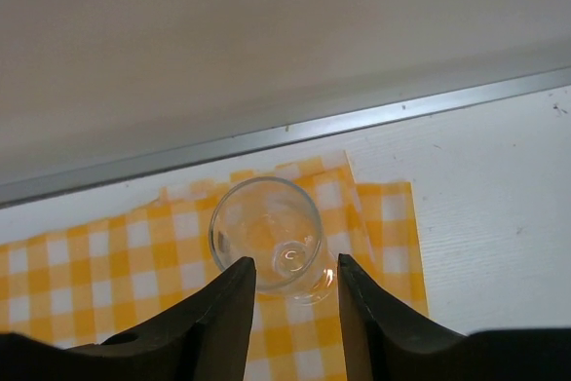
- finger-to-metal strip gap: 43 cm.
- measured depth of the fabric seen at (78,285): 40 cm.
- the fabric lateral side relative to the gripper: Left.
